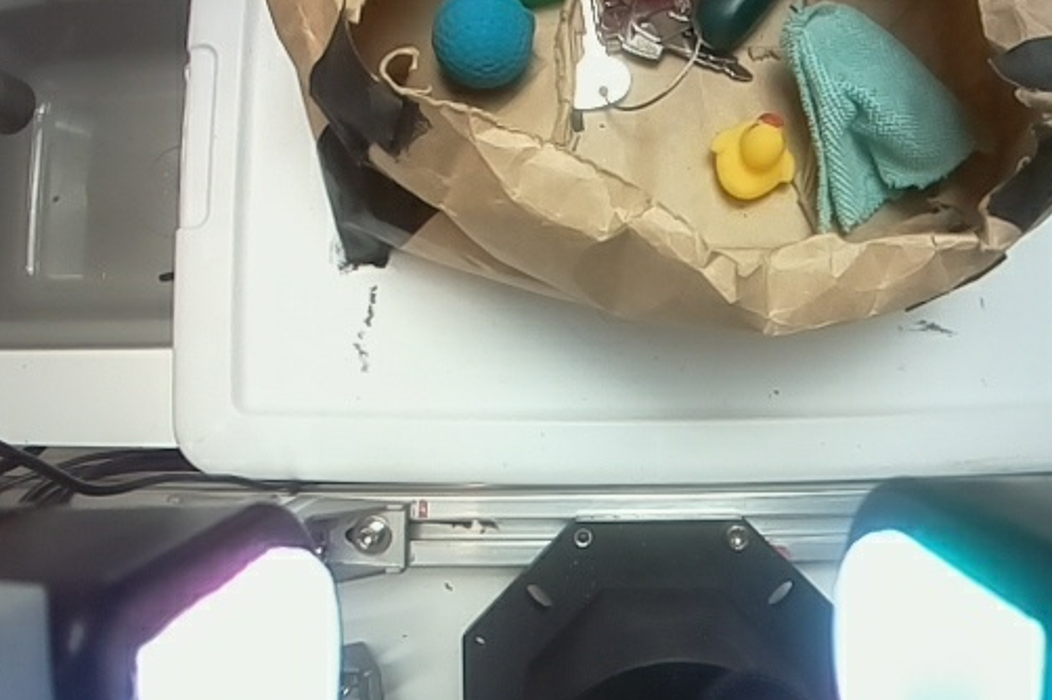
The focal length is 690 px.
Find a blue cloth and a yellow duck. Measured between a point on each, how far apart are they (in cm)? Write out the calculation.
Blue cloth: at (872, 112), depth ≈ 26.6 cm
Yellow duck: at (757, 160), depth ≈ 28.2 cm
Gap in the image plane ≈ 4.4 cm
Depth gap = 28.2 - 26.6 = 1.6 cm
Total distance = sqrt(gap in the image plane^2 + depth gap^2) = sqrt(4.4^2 + 1.6^2) = 4.7 cm
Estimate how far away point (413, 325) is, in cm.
29.1
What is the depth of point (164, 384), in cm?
29.4
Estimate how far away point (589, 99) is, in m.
0.303
